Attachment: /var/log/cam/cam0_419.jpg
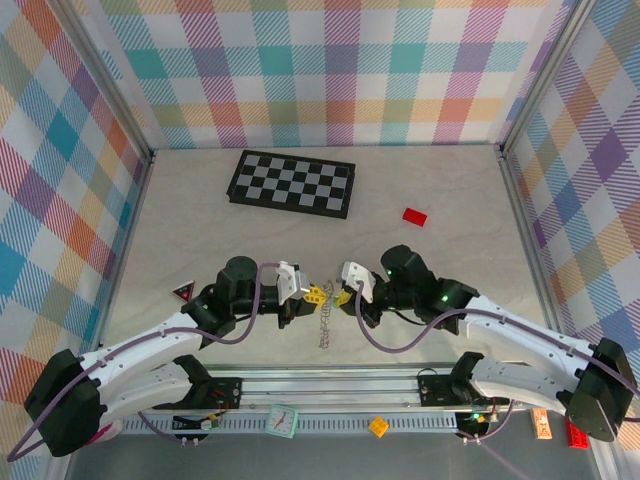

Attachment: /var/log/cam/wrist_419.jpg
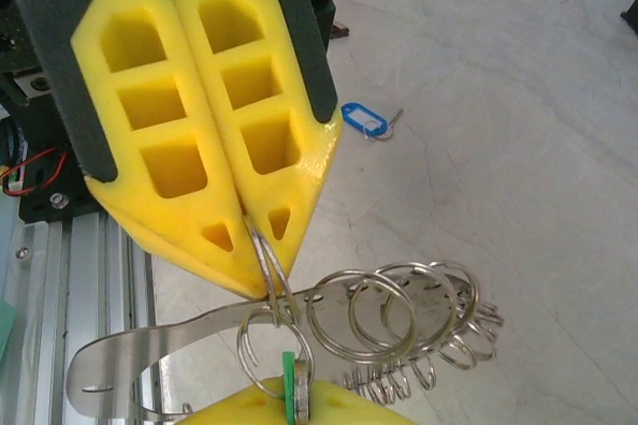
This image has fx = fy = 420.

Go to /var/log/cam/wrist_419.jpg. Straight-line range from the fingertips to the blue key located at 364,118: 32 cm.
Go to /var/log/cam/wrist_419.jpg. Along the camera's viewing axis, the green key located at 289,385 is 8 cm out.
